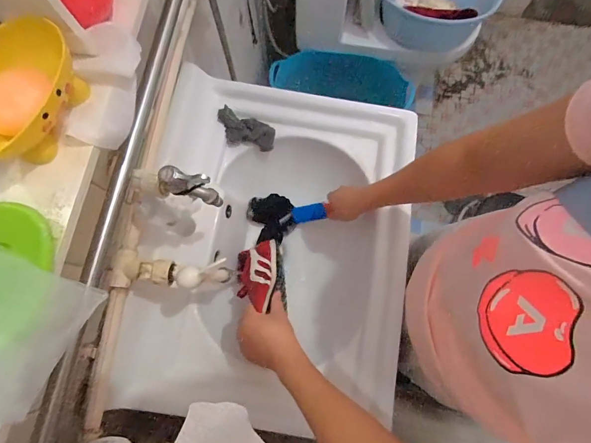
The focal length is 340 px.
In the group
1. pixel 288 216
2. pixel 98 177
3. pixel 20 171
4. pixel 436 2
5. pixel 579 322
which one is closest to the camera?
pixel 579 322

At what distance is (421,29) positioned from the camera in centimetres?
112.4

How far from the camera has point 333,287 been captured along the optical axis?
721 millimetres

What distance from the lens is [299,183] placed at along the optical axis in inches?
29.48

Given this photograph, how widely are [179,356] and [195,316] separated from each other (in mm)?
68

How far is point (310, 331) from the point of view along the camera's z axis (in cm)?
65.0

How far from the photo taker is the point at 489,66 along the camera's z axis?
66.02 inches

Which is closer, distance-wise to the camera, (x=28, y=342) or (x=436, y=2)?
(x=28, y=342)

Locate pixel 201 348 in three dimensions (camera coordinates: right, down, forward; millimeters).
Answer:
(-159, 216, 573)

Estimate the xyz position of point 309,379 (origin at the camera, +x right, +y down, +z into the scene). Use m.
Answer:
(0.018, 0.194, 0.409)

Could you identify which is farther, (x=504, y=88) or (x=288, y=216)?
(x=504, y=88)

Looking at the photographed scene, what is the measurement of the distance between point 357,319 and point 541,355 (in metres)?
0.468

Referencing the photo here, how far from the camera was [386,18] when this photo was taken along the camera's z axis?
3.798ft

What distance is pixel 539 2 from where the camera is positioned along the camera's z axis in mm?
1827

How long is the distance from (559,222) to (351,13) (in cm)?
114.5

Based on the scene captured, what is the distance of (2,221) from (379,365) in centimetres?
54.5

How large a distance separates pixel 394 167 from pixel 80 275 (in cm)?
55.4

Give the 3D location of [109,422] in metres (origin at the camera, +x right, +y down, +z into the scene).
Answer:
(-0.265, 0.286, 0.486)

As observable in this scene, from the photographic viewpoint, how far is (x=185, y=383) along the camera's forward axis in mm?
544

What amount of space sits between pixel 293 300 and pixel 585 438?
529mm

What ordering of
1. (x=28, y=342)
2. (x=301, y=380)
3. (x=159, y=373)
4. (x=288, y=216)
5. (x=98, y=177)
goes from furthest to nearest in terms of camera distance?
(x=288, y=216)
(x=159, y=373)
(x=98, y=177)
(x=301, y=380)
(x=28, y=342)

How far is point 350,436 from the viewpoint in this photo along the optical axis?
1.126ft

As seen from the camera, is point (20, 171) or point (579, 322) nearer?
point (579, 322)
